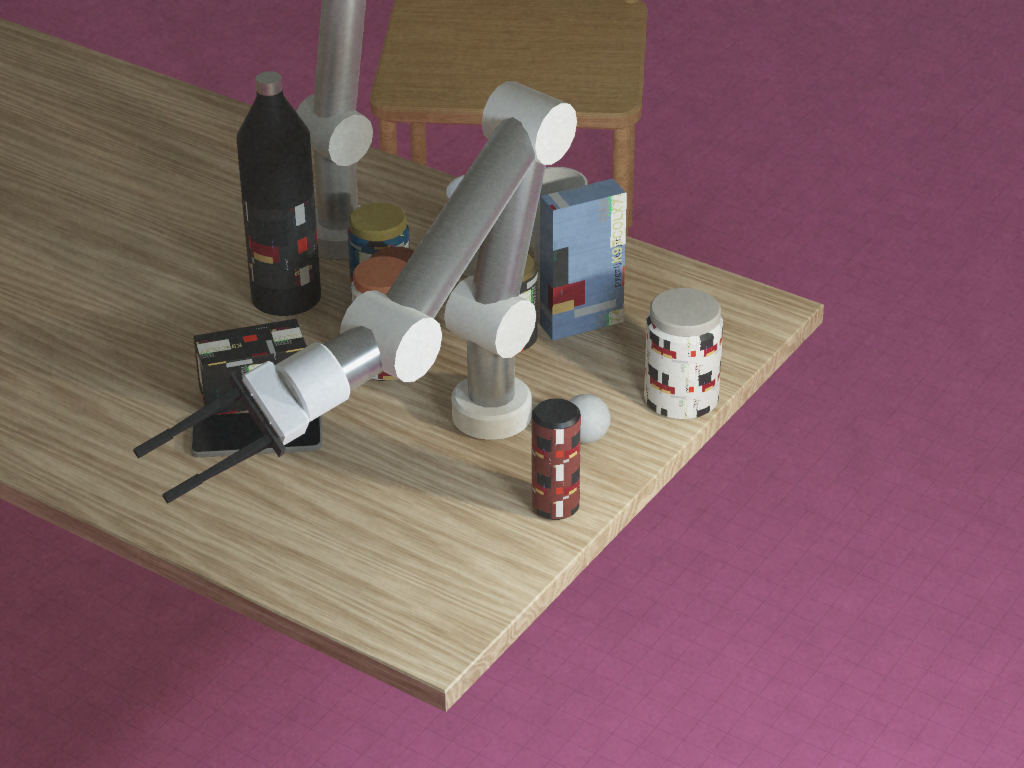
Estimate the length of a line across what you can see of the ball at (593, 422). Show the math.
Physical size ≈ 5.3 cm
Opposite edges: (585, 394), (598, 439)
Size in the image = √((598 - 585)² + (439 - 394)²) = 47 px
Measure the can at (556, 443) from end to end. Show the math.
Physical size ≈ 13.9 cm
Opposite edges: (556, 398), (556, 519)
Size in the image = 519 - 398 = 121 px
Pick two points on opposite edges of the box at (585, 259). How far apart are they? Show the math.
Physical size ≈ 10.4 cm
Opposite edges: (540, 259), (624, 259)
Size in the image = 624 - 540 = 84 px
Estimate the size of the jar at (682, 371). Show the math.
Physical size ≈ 15.2 cm
Opposite edges: (681, 419), (685, 288)
Size in the image = √((685 - 681)² + (419 - 288)²) = 131 px
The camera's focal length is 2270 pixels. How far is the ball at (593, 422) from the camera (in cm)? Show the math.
Distance = focal length · physical size / size in the image = 2270 · 5.3 / 47 = 256.0 cm
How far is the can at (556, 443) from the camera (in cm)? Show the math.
Distance = focal length · physical size / size in the image = 2270 · 13.9 / 121 = 260.8 cm
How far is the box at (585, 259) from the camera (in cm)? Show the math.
Distance = focal length · physical size / size in the image = 2270 · 10.4 / 84 = 281.0 cm
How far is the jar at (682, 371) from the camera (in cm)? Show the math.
Distance = focal length · physical size / size in the image = 2270 · 15.2 / 131 = 263.4 cm
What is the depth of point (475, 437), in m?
2.609
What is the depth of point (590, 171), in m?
4.351
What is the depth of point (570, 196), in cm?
268.0
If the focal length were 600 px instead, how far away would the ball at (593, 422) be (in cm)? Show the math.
Distance = focal length · physical size / size in the image = 600 · 5.3 / 47 = 67.7 cm
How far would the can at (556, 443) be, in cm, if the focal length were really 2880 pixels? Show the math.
Distance = focal length · physical size / size in the image = 2880 · 13.9 / 121 = 330.8 cm
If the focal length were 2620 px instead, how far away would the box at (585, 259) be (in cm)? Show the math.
Distance = focal length · physical size / size in the image = 2620 · 10.4 / 84 = 324.4 cm
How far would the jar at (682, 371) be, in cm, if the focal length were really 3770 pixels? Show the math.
Distance = focal length · physical size / size in the image = 3770 · 15.2 / 131 = 437.4 cm
